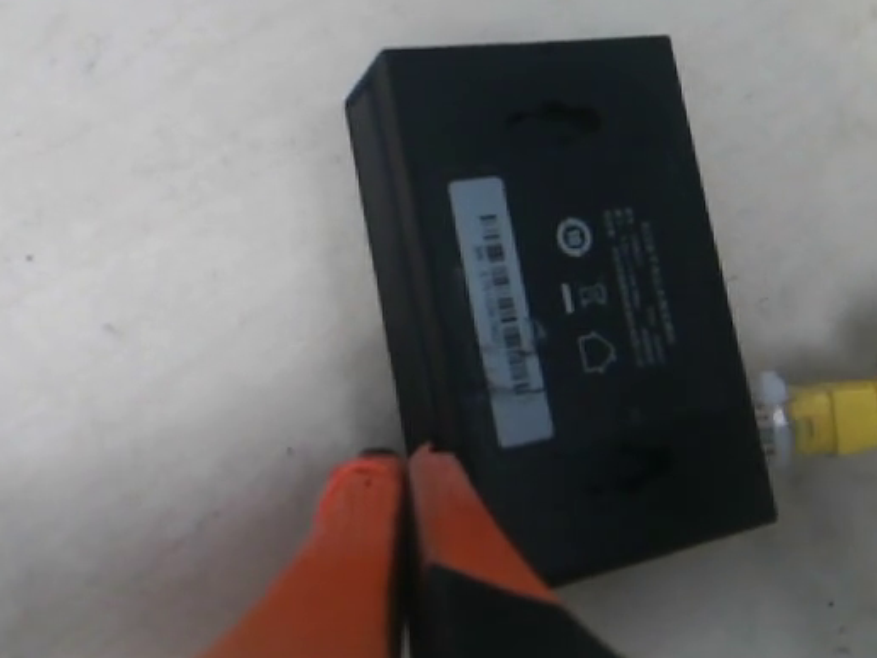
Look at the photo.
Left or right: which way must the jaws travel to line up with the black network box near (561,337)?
Right
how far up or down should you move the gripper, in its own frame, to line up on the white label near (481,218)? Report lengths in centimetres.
3.8 cm up
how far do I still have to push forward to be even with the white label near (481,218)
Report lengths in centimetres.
~1.8 cm
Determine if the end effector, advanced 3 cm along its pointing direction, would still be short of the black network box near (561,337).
No
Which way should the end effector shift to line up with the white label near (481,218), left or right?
Right
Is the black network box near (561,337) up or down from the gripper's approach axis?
Up
